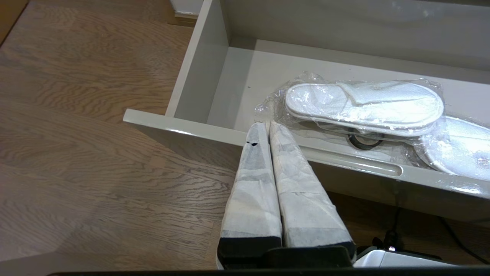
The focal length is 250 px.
[INFO] the slipper at <395, 108> real-world length (centimeters): 27.7
[INFO] measured depth of the slipper at <395, 108> (centimeters): 44.2
